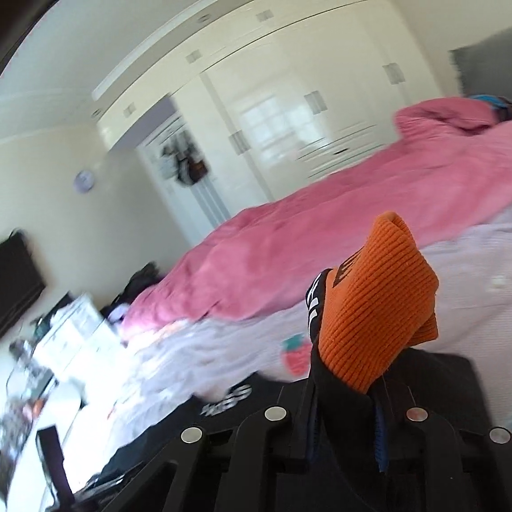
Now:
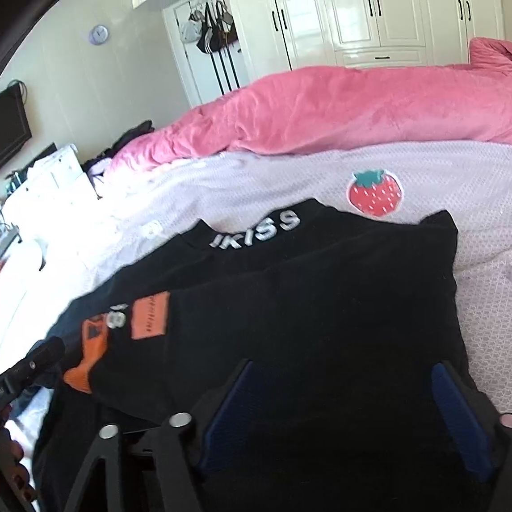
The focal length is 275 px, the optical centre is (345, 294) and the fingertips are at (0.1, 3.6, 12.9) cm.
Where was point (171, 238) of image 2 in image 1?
[178, 406]
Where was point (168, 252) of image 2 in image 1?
[177, 417]
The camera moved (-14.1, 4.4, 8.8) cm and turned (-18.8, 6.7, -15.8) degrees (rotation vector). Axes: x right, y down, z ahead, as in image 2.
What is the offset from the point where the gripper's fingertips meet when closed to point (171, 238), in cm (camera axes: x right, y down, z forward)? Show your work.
Match in image 1: (178, 406)
Lens distortion: too large to triangulate
Estimated depth ≈ 25.9 cm
Right of the camera ≈ -19.4 cm
Down from the camera ≈ -6.2 cm
Offset = (right, down, depth) - fingertips = (-19.4, -6.2, 25.9) - (0.1, 3.6, 12.9) = (-19.5, -9.8, 13.0) cm
Between the fingers? no
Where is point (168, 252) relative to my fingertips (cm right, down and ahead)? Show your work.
Match in image 1: (177, 417)
Lens distortion: too large to triangulate
Estimated depth ≈ 24.9 cm
Right of the camera ≈ -19.1 cm
Down from the camera ≈ -4.5 cm
Offset = (right, down, depth) - fingertips = (-19.1, -4.5, 24.9) - (0.1, 3.6, 12.9) = (-19.2, -8.1, 12.0) cm
Between the fingers? no
